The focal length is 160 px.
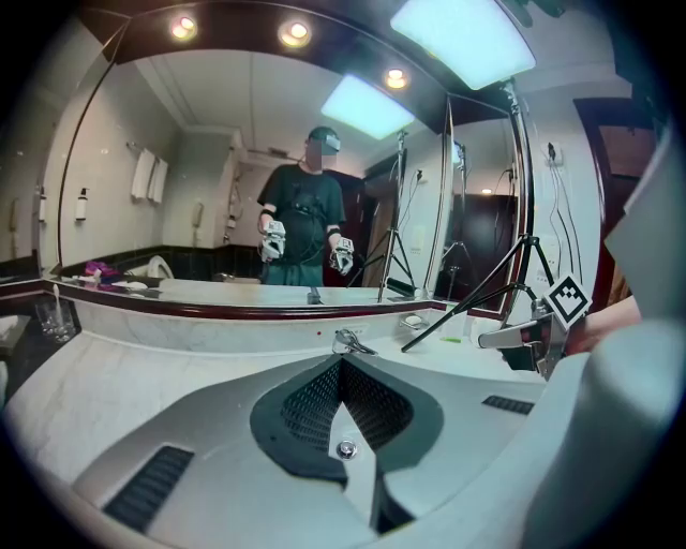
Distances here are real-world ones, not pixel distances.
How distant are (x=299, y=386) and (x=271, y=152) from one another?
2363 mm

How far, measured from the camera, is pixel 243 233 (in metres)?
1.91

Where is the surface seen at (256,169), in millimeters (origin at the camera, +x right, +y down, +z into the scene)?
(-1090, -1337, 1768)

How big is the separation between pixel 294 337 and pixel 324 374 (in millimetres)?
340

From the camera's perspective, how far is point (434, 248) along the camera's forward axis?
0.90 meters

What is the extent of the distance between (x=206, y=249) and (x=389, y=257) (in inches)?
66.16

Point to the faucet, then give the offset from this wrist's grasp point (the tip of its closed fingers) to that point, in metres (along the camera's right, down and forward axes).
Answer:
(348, 342), offset (0.010, 0.094, 0.210)

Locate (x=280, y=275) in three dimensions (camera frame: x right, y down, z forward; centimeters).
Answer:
(-35.5, 1.8, 92.5)

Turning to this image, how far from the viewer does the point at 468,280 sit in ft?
2.41

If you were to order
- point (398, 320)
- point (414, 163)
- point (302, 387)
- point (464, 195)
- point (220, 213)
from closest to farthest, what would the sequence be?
point (302, 387) < point (398, 320) < point (464, 195) < point (414, 163) < point (220, 213)

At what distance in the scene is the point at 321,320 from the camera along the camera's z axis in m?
0.41

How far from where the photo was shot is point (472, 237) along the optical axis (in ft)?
2.38

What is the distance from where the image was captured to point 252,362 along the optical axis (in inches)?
12.74

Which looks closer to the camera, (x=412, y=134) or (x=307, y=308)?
(x=307, y=308)

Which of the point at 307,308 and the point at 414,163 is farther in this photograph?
the point at 414,163

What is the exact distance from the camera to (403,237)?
109.8 cm

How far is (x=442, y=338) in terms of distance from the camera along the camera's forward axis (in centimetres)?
55.4

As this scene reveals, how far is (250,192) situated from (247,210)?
244mm
